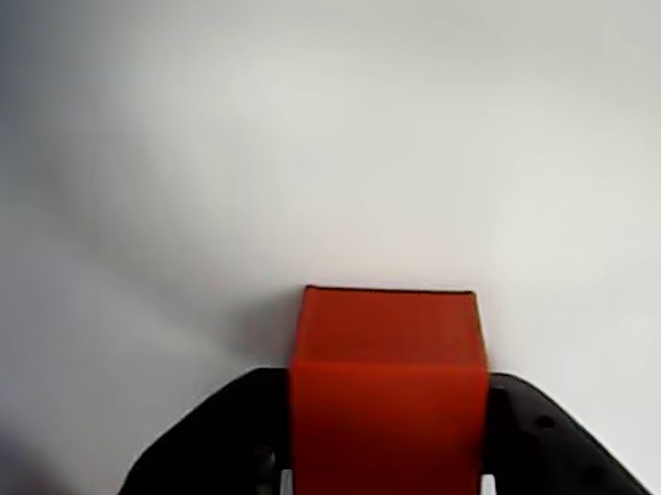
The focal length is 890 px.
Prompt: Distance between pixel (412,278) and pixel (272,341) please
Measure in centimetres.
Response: I get 1.9cm.

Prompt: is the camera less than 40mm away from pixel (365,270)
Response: no

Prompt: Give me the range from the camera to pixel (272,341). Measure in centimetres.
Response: Looks like 11.0cm.

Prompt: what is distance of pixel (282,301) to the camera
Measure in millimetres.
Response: 109mm.

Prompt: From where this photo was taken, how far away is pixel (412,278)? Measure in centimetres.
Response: I'd say 10.6cm.

